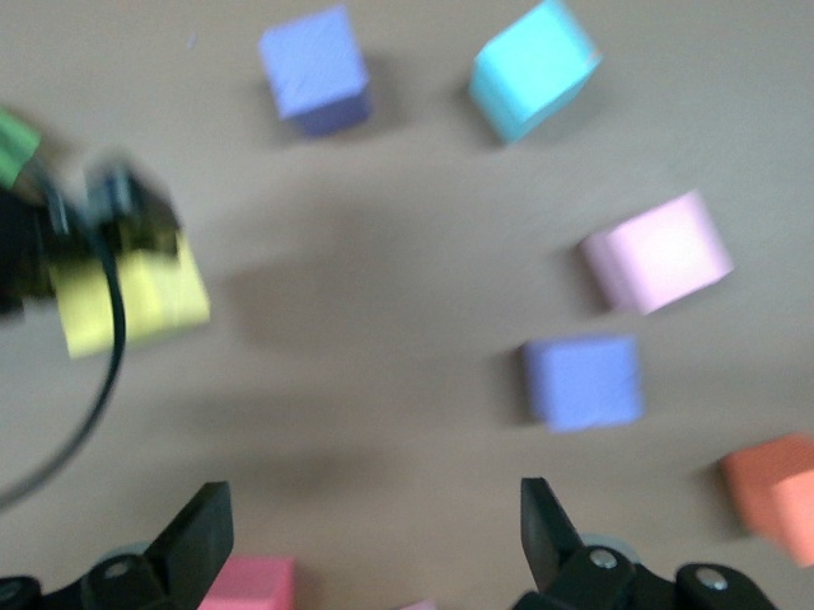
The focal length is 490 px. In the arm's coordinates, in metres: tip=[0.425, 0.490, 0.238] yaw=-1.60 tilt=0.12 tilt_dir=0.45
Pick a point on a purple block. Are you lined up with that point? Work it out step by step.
Purple block: pixel (312, 57)
Where the gripper would land: (410, 376)
Error right in the image ~ -0.062 m
Error up in the image ~ 0.233 m
Image right, in the arm's axes = (cos(yaw), sin(yaw)) = (cos(-1.60), sin(-1.60)) = (-0.029, -1.000)
Image up, in the arm's axes = (-sin(yaw), cos(yaw)) = (1.000, -0.029)
Move = error right * image right + error up * image up = -0.062 * (-0.029, -1.000) + 0.233 * (1.000, -0.029) = (0.235, 0.055) m
Goal = tip + move = (0.425, 0.490) + (0.235, 0.055) = (0.660, 0.545) m
Length of the move = sqrt(0.235**2 + 0.055**2) = 0.241 m
Lined up (within 0.02 m)? 0.241 >= 0.02, so no
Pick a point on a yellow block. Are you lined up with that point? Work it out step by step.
Yellow block: pixel (162, 286)
Where the gripper would land: (410, 376)
Error right in the image ~ -0.121 m
Error up in the image ~ 0.071 m
Image right, in the arm's axes = (cos(yaw), sin(yaw)) = (cos(-1.60), sin(-1.60)) = (-0.029, -1.000)
Image up, in the arm's axes = (-sin(yaw), cos(yaw)) = (1.000, -0.029)
Move = error right * image right + error up * image up = -0.121 * (-0.029, -1.000) + 0.071 * (1.000, -0.029) = (0.075, 0.119) m
Goal = tip + move = (0.425, 0.490) + (0.075, 0.119) = (0.500, 0.609) m
Length of the move = sqrt(0.075**2 + 0.119**2) = 0.141 m
Lined up (within 0.02 m)? 0.141 >= 0.02, so no
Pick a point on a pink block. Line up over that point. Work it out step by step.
Pink block: pixel (249, 583)
Where the gripper would land: (410, 376)
Error right in the image ~ -0.124 m
Error up in the image ~ -0.152 m
Image right, in the arm's axes = (cos(yaw), sin(yaw)) = (cos(-1.60), sin(-1.60)) = (-0.029, -1.000)
Image up, in the arm's axes = (-sin(yaw), cos(yaw)) = (1.000, -0.029)
Move = error right * image right + error up * image up = -0.124 * (-0.029, -1.000) + (-0.152) * (1.000, -0.029) = (-0.148, 0.128) m
Goal = tip + move = (0.425, 0.490) + (-0.148, 0.128) = (0.277, 0.618) m
Length of the move = sqrt((-0.148)**2 + 0.128**2) = 0.196 m
Lined up before the move (within 0.02 m)? 0.196 >= 0.02, so no
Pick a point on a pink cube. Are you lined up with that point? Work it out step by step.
Pink cube: pixel (665, 253)
Where the gripper would land: (410, 376)
Error right in the image ~ 0.181 m
Error up in the image ~ 0.092 m
Image right, in the arm's axes = (cos(yaw), sin(yaw)) = (cos(-1.60), sin(-1.60)) = (-0.029, -1.000)
Image up, in the arm's axes = (-sin(yaw), cos(yaw)) = (1.000, -0.029)
Move = error right * image right + error up * image up = 0.181 * (-0.029, -1.000) + 0.092 * (1.000, -0.029) = (0.087, -0.184) m
Goal = tip + move = (0.425, 0.490) + (0.087, -0.184) = (0.512, 0.306) m
Length of the move = sqrt(0.087**2 + (-0.184)**2) = 0.204 m
Lined up (within 0.02 m)? 0.204 >= 0.02, so no
